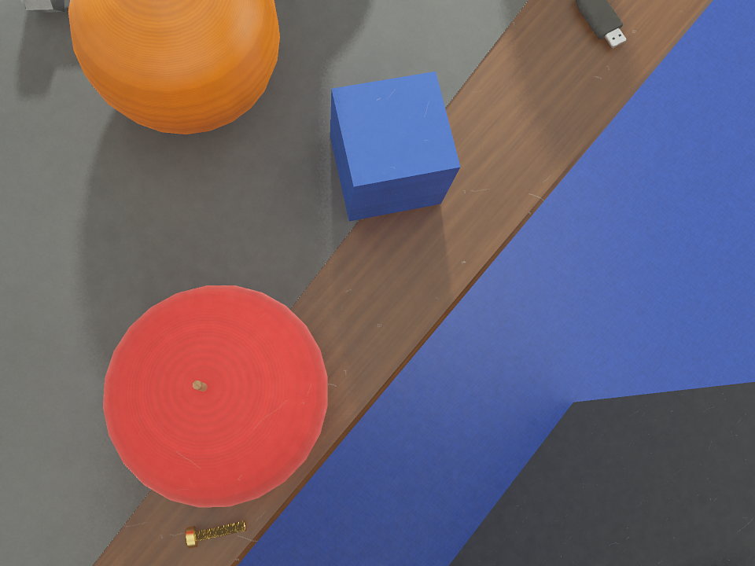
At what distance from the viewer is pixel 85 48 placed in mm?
240

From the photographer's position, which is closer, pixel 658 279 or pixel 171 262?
pixel 171 262

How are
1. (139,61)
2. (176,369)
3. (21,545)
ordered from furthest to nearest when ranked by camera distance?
(21,545), (139,61), (176,369)

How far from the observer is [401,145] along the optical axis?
0.834 ft

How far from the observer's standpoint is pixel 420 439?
1139mm

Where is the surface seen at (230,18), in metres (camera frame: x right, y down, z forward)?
(-0.051, -0.091, 0.237)

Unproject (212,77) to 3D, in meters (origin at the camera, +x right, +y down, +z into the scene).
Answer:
(-0.058, -0.072, 0.241)

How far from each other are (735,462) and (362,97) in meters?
0.525

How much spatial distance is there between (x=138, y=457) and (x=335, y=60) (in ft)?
0.617

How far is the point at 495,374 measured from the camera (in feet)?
3.844

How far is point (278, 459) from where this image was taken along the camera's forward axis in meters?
0.214

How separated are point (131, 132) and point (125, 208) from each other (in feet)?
0.111

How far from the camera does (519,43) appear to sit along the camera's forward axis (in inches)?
12.44

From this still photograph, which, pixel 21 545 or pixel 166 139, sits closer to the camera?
pixel 21 545

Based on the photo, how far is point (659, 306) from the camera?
48.07 inches

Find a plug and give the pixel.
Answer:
(602, 20)

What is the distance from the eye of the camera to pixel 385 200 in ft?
0.896

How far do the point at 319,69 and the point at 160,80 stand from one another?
8.7 centimetres

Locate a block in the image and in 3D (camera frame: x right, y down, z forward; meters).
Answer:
(392, 145), at (0.006, -0.051, 0.254)
